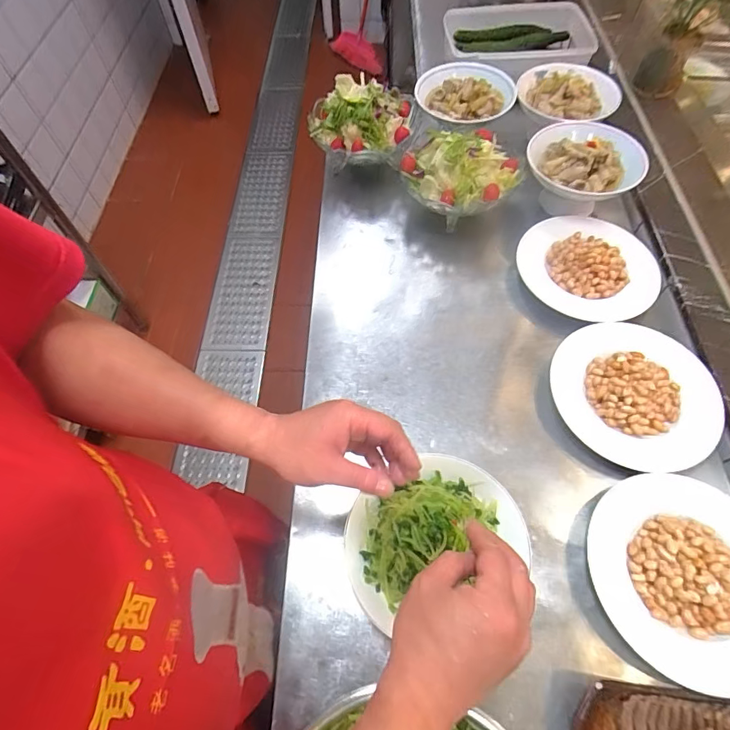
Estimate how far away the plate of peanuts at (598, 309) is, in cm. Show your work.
Edges: (516, 267), (660, 268)
Real size ≈ 24.9 cm
Size in the image = √((660 − 516)² + (268 − 267)²) = 144 px
Focal length ≈ 440 px
Distance = focal length × real size / size in the image = 440 × 24.9 / 144 = 76.1 cm
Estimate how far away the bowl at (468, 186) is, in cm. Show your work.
Edges: (427, 132), (497, 204)
Real size ≈ 18.6 cm
Size in the image = √((497 − 427)² + (204 − 132)²) = 100 px
Distance = focal length × real size / size in the image = 440 × 18.6 / 100 = 81.8 cm
